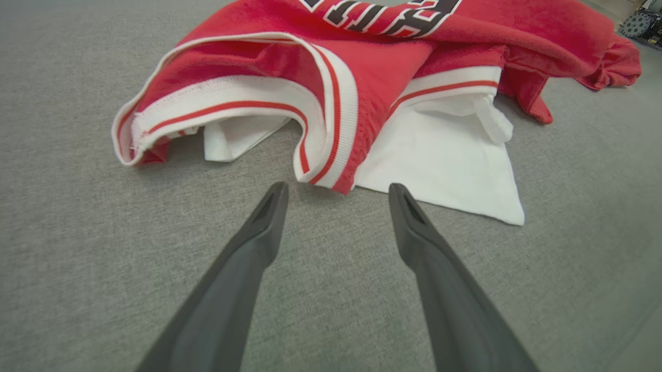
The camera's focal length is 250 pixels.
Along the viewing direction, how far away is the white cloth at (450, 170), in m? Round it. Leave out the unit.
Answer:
0.17
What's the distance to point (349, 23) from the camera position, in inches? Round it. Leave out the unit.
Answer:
6
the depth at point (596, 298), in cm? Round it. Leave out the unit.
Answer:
15
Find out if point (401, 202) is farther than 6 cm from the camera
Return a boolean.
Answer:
True
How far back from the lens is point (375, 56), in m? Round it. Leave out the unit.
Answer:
0.14
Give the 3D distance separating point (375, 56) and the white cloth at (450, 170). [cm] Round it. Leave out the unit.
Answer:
9
